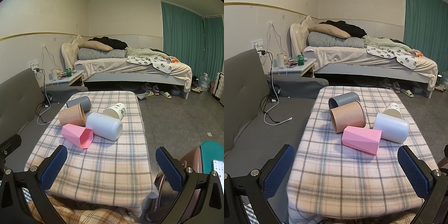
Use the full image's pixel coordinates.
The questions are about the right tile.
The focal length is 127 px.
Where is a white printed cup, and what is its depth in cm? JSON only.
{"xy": [392, 109], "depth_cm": 38.5}
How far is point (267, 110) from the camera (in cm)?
79.6
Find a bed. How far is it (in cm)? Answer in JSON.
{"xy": [371, 59], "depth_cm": 152.3}
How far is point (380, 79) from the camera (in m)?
1.992
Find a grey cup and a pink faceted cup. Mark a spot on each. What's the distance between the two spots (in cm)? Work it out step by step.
Grey cup: pixel (344, 100), depth ≈ 43.1 cm
Pink faceted cup: pixel (361, 139), depth ≈ 30.0 cm
Gap across the image ≈ 11.4 cm
Depth gap = 43.1 - 30.0 = 13.1 cm
Total distance = √(gap across the image² + depth gap²) = √(11.4² + 13.1²) = 17.4 cm
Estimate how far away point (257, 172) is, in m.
0.063
